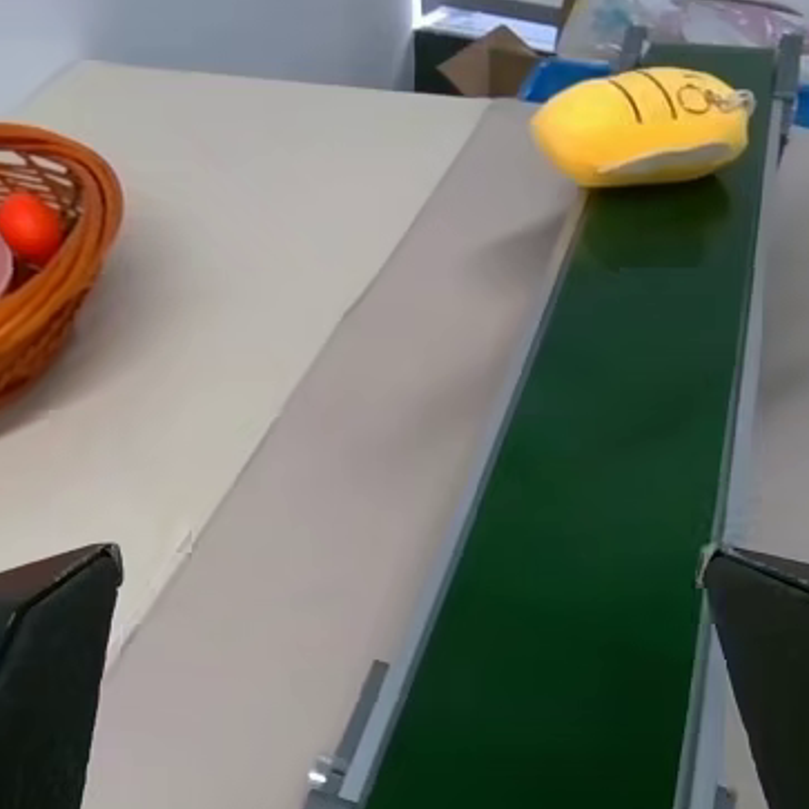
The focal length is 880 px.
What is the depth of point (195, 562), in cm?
37.4
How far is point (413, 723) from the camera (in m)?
0.24
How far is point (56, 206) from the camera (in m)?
0.49
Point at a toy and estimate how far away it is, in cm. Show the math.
Location: (649, 125)
Edges: (533, 134), (747, 118)
Span in pixels = sqrt((747 - 533)^2 + (134 - 118)^2) = 215 px
True span: about 10.4 cm
Distance = focal length * true span / span in pixels = 880 * 10.4 / 215 = 42.6 cm
